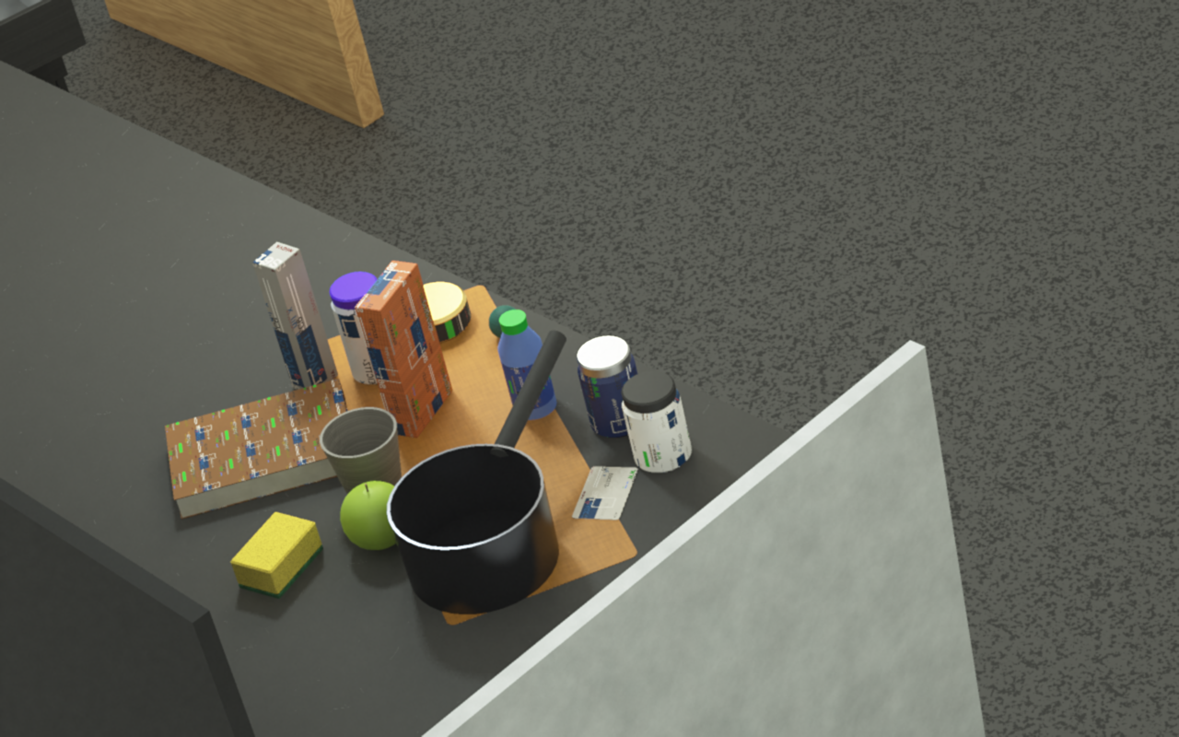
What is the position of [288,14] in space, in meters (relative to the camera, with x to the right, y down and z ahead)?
(-0.521, -0.613, 5.109)

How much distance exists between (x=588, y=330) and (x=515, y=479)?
1.368 meters

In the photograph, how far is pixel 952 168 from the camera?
4.708 m

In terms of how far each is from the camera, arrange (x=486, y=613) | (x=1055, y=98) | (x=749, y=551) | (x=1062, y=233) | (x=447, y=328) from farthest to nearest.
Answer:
(x=1055, y=98)
(x=1062, y=233)
(x=447, y=328)
(x=486, y=613)
(x=749, y=551)

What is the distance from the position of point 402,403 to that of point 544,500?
304 millimetres

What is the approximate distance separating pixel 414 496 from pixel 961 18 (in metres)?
2.170

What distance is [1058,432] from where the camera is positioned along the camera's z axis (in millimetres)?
4148

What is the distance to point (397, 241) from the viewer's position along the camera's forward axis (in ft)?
15.899

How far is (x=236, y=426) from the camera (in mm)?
3410

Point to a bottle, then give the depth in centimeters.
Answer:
[521, 360], 331.0 centimeters

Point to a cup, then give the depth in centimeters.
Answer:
(363, 447), 331.6 centimeters

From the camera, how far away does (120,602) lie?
2.792m

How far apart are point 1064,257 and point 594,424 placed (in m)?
1.384

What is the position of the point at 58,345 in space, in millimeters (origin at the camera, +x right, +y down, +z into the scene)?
(-659, -28, 3664)

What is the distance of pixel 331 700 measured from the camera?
3054 millimetres

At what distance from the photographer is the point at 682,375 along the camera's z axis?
14.490ft

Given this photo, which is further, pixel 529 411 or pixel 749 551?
pixel 529 411

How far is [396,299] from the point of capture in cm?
329.2
